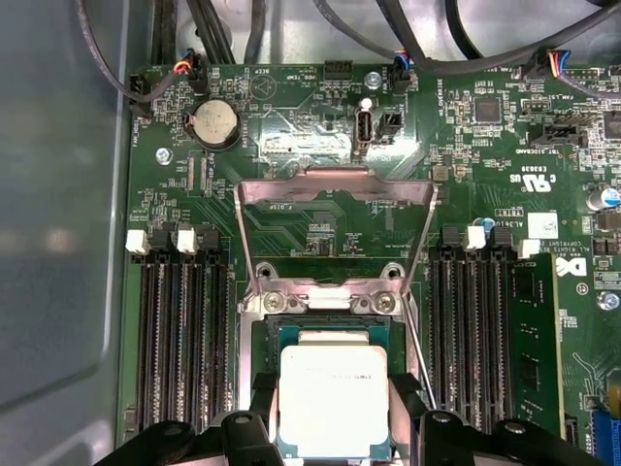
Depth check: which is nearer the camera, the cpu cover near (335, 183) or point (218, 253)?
cpu cover near (335, 183)
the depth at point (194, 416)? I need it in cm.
16.0
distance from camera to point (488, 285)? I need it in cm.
16.1
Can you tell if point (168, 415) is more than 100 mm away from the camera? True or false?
True
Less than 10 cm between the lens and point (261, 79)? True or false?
False
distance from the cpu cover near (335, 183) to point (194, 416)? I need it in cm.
11.7
